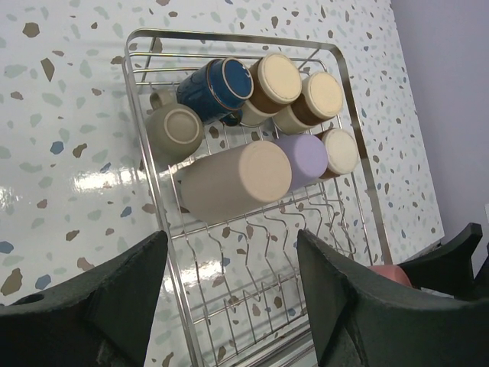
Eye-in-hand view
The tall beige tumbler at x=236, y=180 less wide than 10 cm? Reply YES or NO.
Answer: YES
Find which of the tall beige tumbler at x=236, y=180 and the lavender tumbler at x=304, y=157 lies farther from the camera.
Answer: the lavender tumbler
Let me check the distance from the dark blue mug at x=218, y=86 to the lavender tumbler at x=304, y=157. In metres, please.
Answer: 0.124 m
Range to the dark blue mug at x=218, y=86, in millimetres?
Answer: 327 mm
